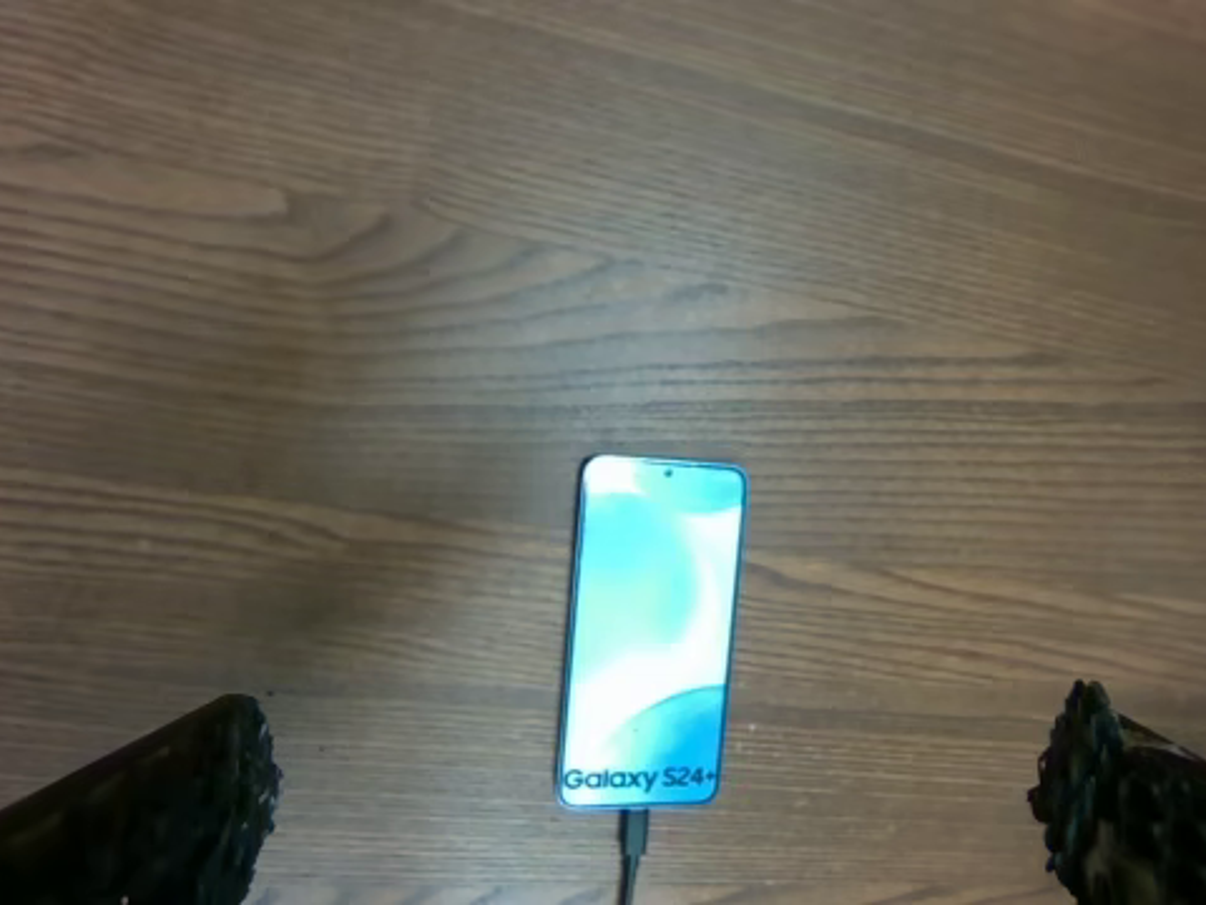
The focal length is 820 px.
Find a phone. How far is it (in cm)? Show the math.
Pixel: (662, 506)
Opposite edges: (638, 807), (665, 462)
Span in pixels = √((665 - 638)² + (807 - 462)²) = 346 px
Actual span ≈ 15.7 cm
Distance from the camera = focal length × actual span / span in pixels = 820 × 15.7 / 346 = 37.2 cm
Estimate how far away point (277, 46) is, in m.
0.319
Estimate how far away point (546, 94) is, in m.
0.347
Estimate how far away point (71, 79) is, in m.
0.301
